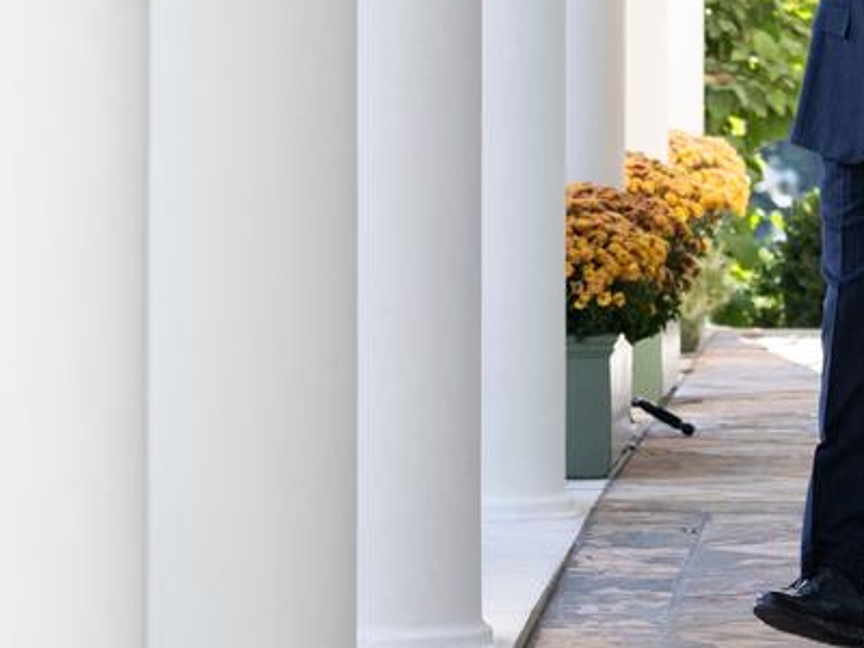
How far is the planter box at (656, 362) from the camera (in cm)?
1510.3
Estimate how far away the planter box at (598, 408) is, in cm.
1186.0
